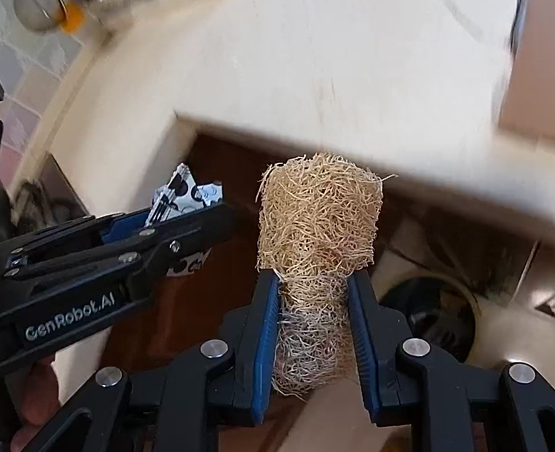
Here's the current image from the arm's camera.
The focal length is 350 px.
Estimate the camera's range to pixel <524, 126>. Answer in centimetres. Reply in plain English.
The depth of pixel <524, 126> is 17.4 centimetres.
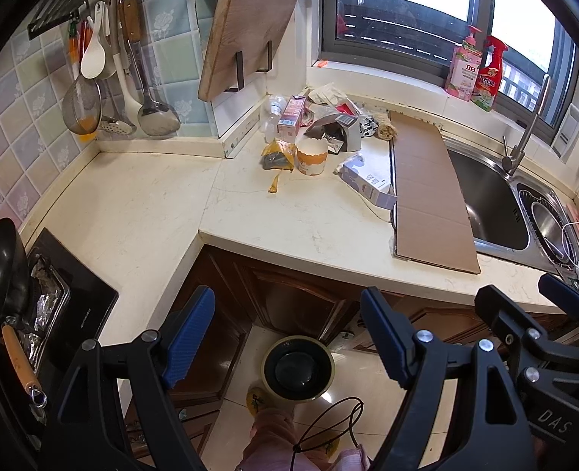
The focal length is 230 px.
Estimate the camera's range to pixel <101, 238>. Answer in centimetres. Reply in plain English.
The depth of pixel <101, 238> is 37.4 centimetres.
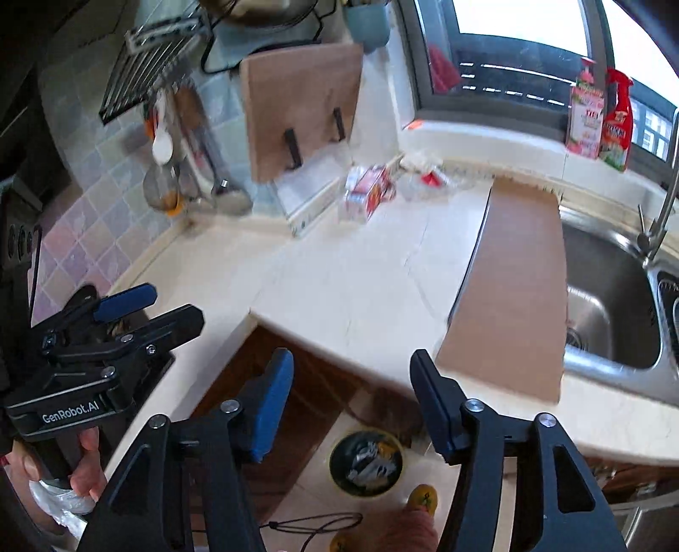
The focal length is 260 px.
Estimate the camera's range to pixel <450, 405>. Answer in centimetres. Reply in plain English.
The depth of pixel <450, 405> is 8.1 centimetres.
